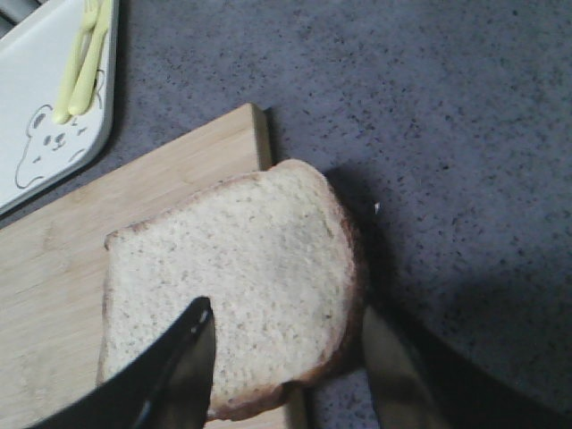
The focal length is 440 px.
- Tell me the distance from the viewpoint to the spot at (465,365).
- 7.7 centimetres.
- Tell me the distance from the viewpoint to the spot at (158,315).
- 21.1 centimetres.
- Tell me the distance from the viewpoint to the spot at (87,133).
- 36.2 centimetres.
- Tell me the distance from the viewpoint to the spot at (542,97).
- 19.1 centimetres.
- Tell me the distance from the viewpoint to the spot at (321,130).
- 24.6 centimetres.
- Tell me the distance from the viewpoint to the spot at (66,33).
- 46.7 centimetres.
